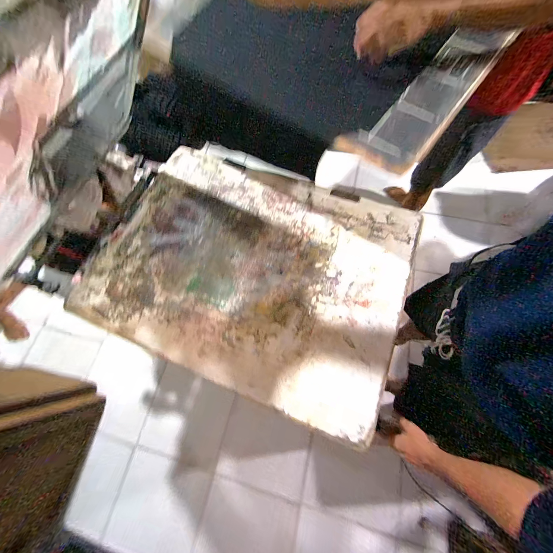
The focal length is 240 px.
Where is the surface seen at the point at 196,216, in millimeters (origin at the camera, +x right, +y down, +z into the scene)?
(-232, -174, 708)

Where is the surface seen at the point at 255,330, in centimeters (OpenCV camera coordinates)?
(-5.0, 12.9, 58.2)

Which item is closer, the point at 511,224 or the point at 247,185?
the point at 247,185

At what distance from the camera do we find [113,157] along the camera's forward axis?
700mm

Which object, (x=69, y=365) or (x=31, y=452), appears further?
(x=69, y=365)

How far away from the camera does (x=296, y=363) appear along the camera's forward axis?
1.793ft

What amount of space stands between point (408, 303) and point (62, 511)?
159.9 cm

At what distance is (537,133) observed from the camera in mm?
1684

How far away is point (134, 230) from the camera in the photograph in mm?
702

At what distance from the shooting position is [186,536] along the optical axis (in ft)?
3.57

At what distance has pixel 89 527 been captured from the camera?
100.8 cm

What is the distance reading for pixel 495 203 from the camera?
1.53 m

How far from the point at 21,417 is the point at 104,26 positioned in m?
1.28

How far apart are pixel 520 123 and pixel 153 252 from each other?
2.51 m

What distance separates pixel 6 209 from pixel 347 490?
4.823 feet

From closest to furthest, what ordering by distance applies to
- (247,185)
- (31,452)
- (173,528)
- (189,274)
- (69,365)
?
1. (189,274)
2. (247,185)
3. (31,452)
4. (173,528)
5. (69,365)

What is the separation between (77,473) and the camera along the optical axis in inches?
42.07

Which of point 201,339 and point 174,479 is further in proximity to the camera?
point 174,479

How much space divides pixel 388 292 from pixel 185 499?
1384 millimetres

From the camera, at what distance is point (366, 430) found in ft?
1.61

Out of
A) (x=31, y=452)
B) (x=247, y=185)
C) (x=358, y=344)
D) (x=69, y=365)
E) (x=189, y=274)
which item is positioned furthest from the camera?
(x=69, y=365)

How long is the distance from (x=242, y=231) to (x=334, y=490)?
1210 mm

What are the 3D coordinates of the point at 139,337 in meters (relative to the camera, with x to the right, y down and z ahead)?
(-0.328, 0.145, 0.583)
